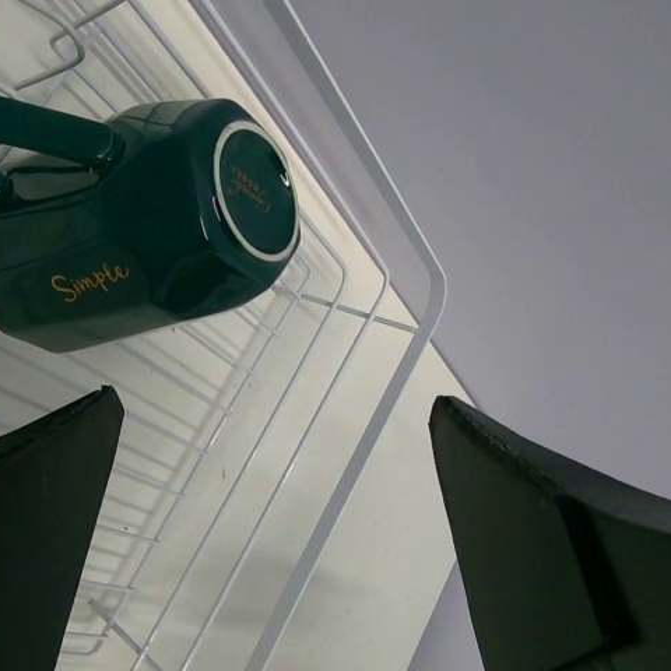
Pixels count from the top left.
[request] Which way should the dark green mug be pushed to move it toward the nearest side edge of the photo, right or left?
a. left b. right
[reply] a.
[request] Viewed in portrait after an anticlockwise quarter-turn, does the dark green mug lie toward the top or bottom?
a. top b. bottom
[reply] b.
